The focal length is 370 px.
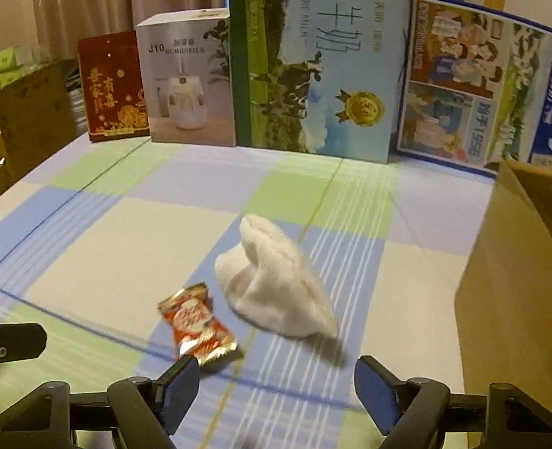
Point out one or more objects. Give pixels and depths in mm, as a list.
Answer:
- white sock [277,287]: 227 mm
- cardboard box [544,307]: 123 mm

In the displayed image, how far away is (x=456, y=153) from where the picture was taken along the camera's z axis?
447 millimetres

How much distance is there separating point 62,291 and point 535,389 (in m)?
0.332

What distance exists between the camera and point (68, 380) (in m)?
0.211

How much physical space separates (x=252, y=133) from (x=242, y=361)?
318 mm

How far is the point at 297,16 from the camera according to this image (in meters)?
0.376

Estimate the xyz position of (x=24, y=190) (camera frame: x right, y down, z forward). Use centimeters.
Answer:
(-33.9, -5.8, 43.0)

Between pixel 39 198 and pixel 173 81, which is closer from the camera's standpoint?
pixel 39 198

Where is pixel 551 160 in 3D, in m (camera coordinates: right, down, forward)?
(0.356, -0.096, 0.392)

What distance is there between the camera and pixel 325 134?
454 millimetres

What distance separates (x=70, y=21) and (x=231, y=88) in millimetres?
1251

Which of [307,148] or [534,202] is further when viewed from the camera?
[307,148]

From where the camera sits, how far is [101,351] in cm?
23.3

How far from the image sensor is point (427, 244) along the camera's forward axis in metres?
0.327

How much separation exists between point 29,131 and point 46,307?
948 mm

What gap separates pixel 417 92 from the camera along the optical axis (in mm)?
425

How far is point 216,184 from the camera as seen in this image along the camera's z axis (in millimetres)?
410

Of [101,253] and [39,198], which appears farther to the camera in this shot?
[39,198]
